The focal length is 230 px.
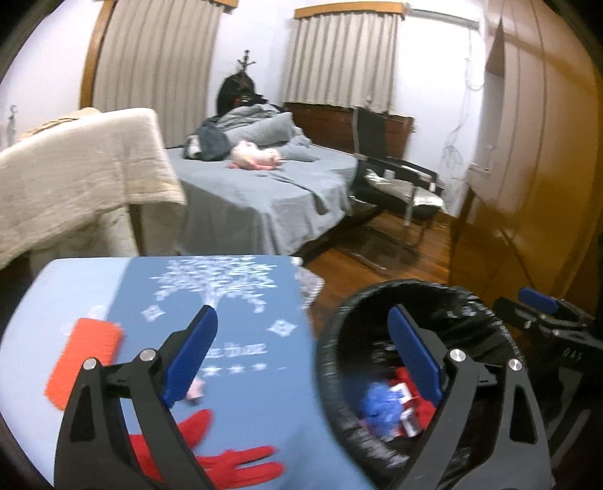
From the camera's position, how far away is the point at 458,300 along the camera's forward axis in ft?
1.12

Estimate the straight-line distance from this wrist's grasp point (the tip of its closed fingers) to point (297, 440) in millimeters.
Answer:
154

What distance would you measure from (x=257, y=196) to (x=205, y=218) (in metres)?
0.33

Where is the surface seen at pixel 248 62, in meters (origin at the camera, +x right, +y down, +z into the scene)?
(-0.745, -2.521, 2.344)

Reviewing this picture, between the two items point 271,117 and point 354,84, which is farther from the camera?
point 354,84

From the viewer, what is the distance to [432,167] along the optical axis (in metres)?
2.13

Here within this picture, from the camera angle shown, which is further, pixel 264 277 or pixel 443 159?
pixel 443 159

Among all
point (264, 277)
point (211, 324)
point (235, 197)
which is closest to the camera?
point (211, 324)

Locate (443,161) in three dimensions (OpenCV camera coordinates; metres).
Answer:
(1.493, -0.921, 2.030)

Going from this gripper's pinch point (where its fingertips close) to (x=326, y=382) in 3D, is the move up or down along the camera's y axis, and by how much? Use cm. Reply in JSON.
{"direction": "down", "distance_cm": 10.7}

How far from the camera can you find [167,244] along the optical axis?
63.6 cm

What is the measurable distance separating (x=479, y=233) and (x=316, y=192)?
880 mm

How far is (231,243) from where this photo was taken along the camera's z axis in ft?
3.08

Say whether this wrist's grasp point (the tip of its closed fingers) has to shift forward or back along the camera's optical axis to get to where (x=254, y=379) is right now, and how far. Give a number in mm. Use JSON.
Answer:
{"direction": "forward", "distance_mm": 92}

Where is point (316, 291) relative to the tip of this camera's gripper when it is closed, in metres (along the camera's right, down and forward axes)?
(0.029, 0.061, 0.366)

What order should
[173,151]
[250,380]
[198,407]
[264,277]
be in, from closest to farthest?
[198,407] → [250,380] → [264,277] → [173,151]

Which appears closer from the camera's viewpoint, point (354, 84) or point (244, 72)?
point (354, 84)

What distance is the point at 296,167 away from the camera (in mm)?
1324

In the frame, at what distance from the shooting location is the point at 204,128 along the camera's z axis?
4.820 ft

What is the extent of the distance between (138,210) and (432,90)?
275.2 cm

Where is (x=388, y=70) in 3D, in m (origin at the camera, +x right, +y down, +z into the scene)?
(0.947, -1.961, 1.883)

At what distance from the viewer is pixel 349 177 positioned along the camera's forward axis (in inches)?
55.86

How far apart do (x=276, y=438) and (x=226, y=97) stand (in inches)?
127.26

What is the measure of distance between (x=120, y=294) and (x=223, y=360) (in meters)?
0.21

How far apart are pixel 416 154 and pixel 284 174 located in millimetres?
1826

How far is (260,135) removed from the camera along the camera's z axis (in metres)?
1.49

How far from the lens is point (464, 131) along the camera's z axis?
176.6cm
